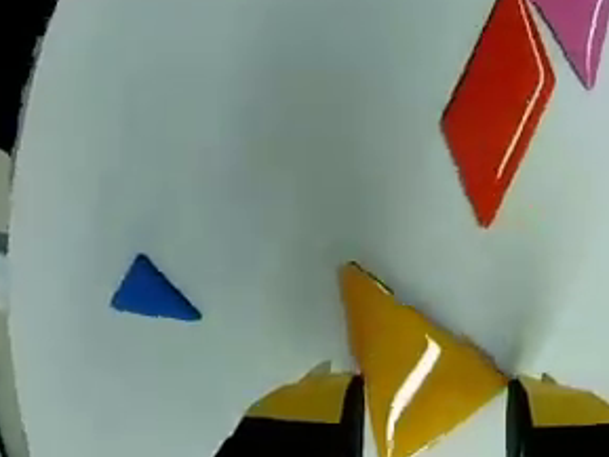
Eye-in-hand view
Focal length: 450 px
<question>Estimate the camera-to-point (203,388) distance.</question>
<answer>Its depth is about 15.5 cm.</answer>
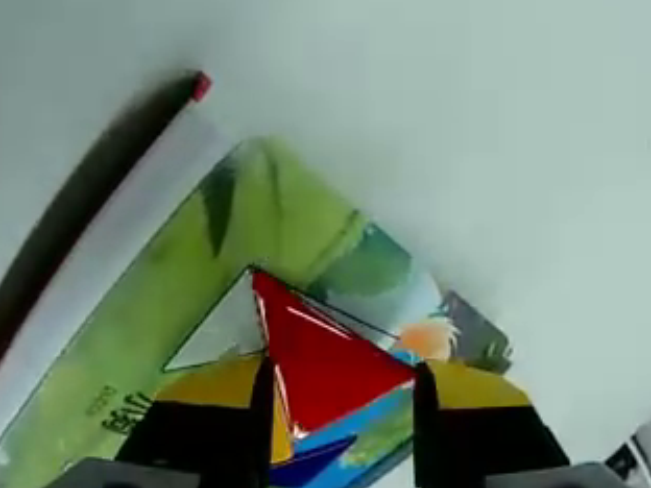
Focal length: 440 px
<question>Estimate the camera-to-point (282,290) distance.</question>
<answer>Its depth is about 11.8 cm.</answer>
